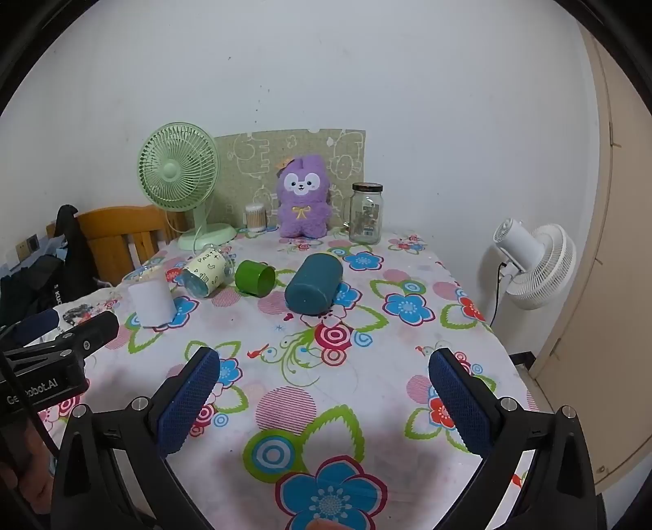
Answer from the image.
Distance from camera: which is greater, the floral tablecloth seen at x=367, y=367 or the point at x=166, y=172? The point at x=166, y=172.
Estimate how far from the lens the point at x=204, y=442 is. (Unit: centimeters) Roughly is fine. 17 centimeters.
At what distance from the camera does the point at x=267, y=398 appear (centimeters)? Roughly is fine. 23 centimeters.
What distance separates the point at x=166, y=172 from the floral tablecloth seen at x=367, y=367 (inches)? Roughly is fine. 21 inches.
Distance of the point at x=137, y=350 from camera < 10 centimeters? No.
